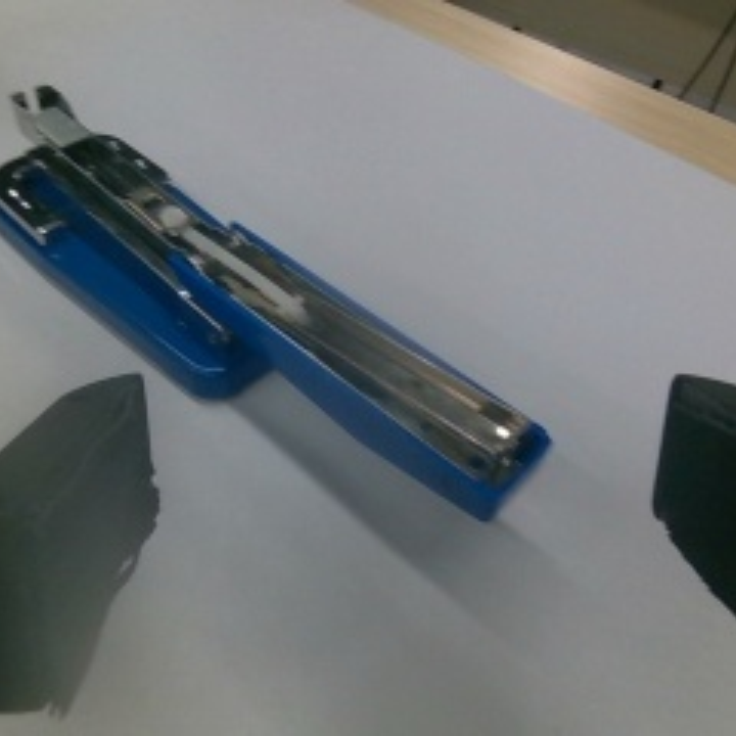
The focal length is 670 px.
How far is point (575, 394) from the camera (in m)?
0.21
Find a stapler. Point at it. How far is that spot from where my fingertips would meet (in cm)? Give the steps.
Where the fingertips would meet: pixel (395, 406), depth ≈ 11.2 cm
Stapler: pixel (262, 317), depth ≈ 17.6 cm
Ahead = object depth - fingertip depth = 17.6 - 11.2 = 6.4 cm
Right of the fingertips ≈ -3.0 cm
Down from the fingertips ≈ -2.0 cm
Straight-line distance = √(ahead² + right² + down²) = √(6.4² + (-3.0)² + (-2.0)²) = 7.3 cm
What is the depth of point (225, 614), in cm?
15.5
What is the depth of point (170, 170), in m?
0.27
